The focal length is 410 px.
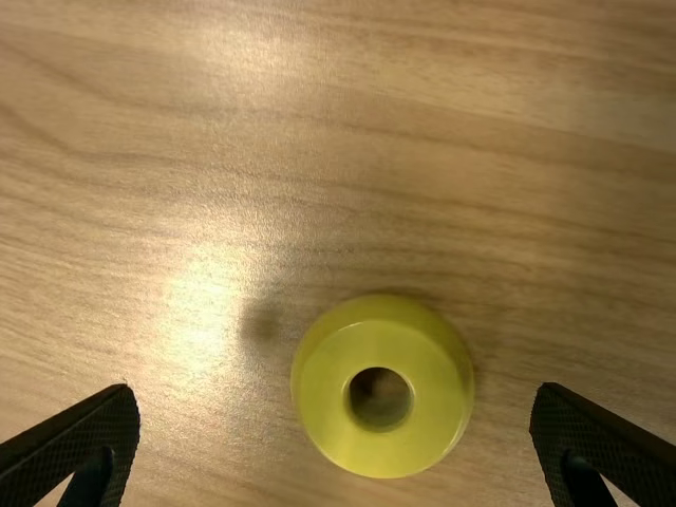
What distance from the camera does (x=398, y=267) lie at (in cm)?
11.7

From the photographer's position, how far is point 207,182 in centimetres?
12.2

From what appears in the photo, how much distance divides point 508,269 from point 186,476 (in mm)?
121

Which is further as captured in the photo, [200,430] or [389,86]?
[200,430]

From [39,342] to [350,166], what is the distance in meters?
0.119

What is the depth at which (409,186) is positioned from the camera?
0.373 ft

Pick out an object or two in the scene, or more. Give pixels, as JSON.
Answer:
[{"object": "yellow ring", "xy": [330, 394]}]

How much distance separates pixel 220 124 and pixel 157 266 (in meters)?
0.048

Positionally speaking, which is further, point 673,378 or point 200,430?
point 200,430

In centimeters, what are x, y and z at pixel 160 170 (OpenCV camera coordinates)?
(-5.2, -2.6, 12.3)

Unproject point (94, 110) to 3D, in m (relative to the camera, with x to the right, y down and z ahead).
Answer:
(-0.072, -0.044, 0.124)

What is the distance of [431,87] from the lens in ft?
0.360

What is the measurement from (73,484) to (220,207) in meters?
0.075

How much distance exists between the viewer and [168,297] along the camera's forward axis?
128 millimetres

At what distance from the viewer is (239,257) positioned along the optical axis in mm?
123

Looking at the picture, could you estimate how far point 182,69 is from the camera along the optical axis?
11.8cm

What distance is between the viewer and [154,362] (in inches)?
5.17

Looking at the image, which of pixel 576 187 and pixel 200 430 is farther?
pixel 200 430
